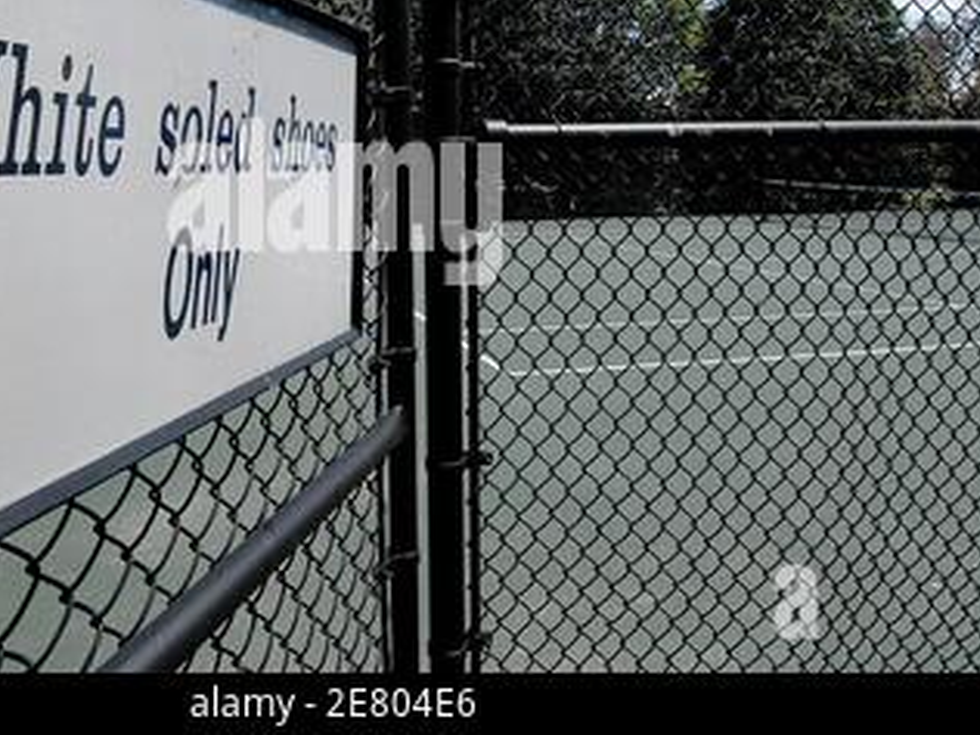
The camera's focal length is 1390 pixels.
Where along the depth axis is the horizontal fence rail at column 255, row 556, counting from the camera in m? A rough figure will do. 1.2
Where along the depth axis is the point at column 48, row 314, counting from the camera in m? A rough figure will do. 0.9
Where along the depth axis is the point at column 389, row 150, counting from the camera in m? A rough figure will do. 1.7
